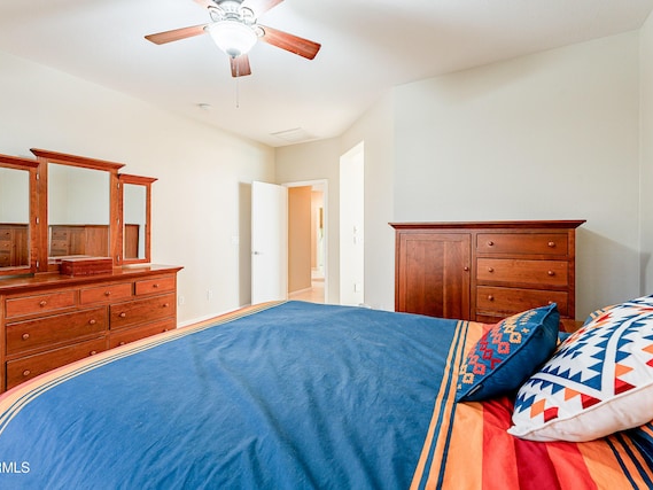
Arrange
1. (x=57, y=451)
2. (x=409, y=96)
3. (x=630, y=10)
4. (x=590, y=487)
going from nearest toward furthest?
(x=590, y=487), (x=57, y=451), (x=630, y=10), (x=409, y=96)

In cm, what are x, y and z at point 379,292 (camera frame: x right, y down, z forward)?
(59, 53, 379)

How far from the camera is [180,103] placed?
3621 millimetres

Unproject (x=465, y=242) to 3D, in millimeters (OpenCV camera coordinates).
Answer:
(1036, -18, 2552)

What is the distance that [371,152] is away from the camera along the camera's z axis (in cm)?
401

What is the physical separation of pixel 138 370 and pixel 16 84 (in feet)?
9.83

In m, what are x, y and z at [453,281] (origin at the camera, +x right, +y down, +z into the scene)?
(0.97, 0.28, 2.60)

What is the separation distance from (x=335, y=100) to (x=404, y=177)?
1151mm

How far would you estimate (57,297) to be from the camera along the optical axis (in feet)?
7.92

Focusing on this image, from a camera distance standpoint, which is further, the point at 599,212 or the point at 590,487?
the point at 599,212

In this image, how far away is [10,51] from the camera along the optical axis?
2.54 m

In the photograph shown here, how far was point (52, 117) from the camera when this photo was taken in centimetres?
285

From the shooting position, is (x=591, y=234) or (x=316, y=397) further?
(x=591, y=234)

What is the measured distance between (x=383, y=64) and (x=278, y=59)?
0.91m

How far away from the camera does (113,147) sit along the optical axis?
10.9ft

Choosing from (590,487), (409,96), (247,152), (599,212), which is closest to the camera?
(590,487)

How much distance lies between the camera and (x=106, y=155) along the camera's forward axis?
3271 mm

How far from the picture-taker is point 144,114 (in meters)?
3.59

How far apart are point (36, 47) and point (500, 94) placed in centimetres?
378

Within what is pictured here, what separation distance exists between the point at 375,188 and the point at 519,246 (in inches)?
72.0

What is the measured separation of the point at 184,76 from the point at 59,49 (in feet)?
2.99

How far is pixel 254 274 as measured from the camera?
16.0 ft
